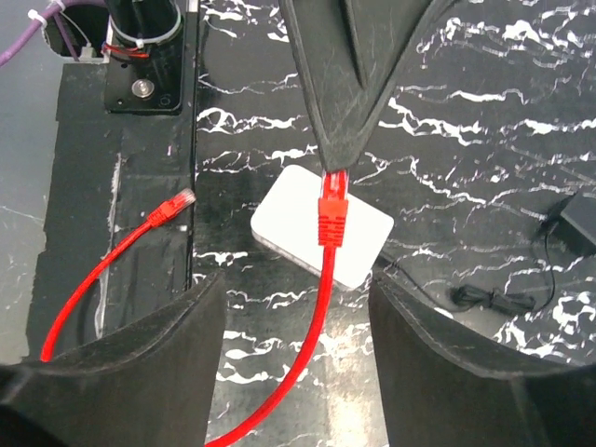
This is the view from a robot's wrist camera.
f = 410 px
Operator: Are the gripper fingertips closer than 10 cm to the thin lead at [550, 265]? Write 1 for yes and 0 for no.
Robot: 0
